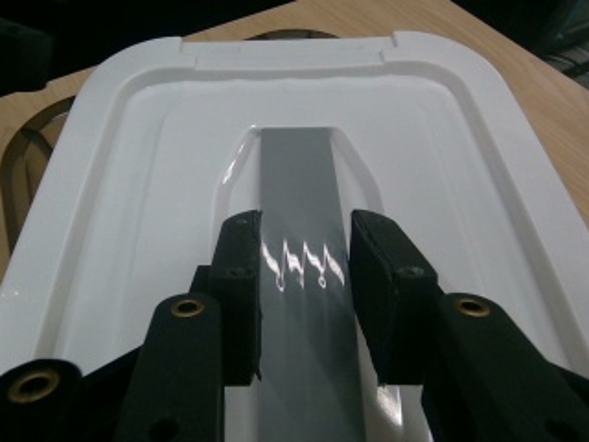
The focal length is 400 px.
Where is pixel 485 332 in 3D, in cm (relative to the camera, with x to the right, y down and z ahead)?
(3.1, 1.8, 6.6)

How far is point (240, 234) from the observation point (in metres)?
0.091

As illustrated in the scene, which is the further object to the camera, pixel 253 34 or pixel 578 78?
pixel 578 78

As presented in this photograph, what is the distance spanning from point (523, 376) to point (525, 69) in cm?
42.1

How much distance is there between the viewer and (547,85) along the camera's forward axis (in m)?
0.380

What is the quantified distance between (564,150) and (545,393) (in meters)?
0.346

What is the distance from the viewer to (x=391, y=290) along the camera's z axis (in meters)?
0.077

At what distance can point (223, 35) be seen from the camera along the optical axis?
41.4 cm

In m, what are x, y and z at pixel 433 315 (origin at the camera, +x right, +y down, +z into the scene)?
(0.026, 0.018, 0.076)

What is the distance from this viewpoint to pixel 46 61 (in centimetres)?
13.7

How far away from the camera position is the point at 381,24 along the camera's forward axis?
430mm

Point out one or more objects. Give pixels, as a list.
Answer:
- lid (140, 185)
- grey strip (299, 174)

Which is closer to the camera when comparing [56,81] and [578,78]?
[56,81]

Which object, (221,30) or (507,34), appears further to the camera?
(507,34)

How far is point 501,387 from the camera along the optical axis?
5.4cm

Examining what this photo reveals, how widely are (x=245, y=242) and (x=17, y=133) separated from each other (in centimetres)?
34.5

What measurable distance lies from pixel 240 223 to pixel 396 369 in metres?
0.047

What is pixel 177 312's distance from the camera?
0.223 feet
